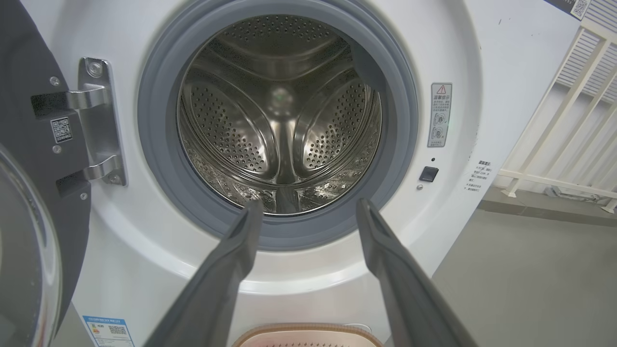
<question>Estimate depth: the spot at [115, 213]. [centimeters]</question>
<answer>It's roughly 30.4 centimeters from the lens.</answer>
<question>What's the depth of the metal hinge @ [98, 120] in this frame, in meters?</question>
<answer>Around 0.239 meters.</answer>
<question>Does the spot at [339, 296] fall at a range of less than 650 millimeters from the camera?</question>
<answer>yes</answer>
